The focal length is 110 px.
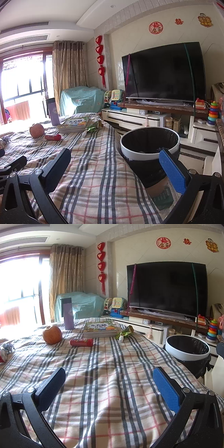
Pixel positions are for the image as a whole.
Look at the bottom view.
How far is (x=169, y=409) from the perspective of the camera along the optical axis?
0.469 feet

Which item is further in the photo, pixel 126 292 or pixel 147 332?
pixel 126 292

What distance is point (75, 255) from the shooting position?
208.8 cm

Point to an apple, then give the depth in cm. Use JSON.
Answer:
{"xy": [52, 334], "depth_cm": 41.0}

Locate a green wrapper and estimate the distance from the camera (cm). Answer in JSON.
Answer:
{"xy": [125, 332], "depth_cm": 45.9}

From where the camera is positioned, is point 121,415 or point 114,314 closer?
point 121,415

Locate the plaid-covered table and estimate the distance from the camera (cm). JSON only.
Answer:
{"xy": [106, 379], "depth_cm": 23.9}

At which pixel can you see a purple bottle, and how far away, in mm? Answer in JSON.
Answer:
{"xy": [68, 313], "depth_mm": 580}

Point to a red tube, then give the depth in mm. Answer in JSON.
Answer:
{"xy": [81, 342], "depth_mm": 392}

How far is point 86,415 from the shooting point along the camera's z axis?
0.468 feet

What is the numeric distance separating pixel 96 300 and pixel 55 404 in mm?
1942

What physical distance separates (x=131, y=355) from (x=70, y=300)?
0.47 meters

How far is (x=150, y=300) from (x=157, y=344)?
24.89 inches

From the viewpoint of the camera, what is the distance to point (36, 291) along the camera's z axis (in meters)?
2.86

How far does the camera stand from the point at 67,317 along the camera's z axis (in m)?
0.58

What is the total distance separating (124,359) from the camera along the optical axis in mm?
313

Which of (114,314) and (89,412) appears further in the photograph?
(114,314)

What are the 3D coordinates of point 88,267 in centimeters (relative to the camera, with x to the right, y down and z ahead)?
(-60.7, -184.8, 236.2)

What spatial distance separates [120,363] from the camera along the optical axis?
0.30m

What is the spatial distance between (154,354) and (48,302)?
2543 millimetres

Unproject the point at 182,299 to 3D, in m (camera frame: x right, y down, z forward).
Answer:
(0.888, -0.461, 1.062)

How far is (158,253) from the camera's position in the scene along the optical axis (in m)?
1.18

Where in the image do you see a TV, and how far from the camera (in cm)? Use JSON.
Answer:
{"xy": [166, 288], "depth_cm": 117.5}
